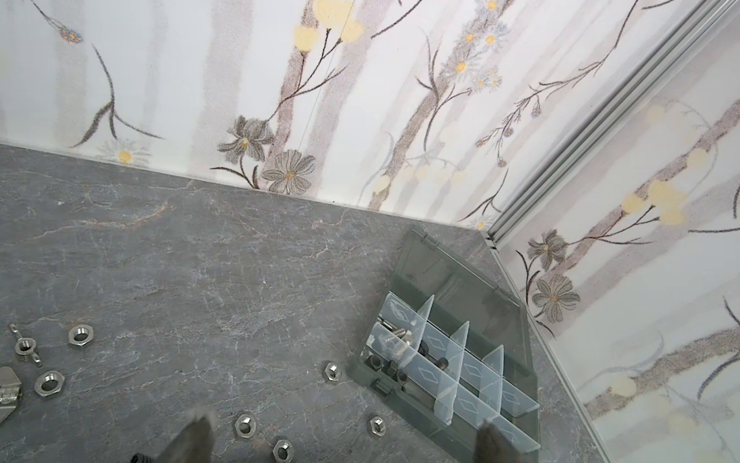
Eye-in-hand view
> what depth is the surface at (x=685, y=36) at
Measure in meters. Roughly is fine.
Depth: 0.73 m.
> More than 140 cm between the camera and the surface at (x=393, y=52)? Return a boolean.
false
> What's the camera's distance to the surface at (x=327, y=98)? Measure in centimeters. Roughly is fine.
Maybe 64 cm.
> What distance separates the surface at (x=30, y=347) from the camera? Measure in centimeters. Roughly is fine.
It's about 36 cm away.
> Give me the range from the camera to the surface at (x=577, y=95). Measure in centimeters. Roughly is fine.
I'd say 80 cm.
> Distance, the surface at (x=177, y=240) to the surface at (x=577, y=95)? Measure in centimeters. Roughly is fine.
Best guess: 82 cm.
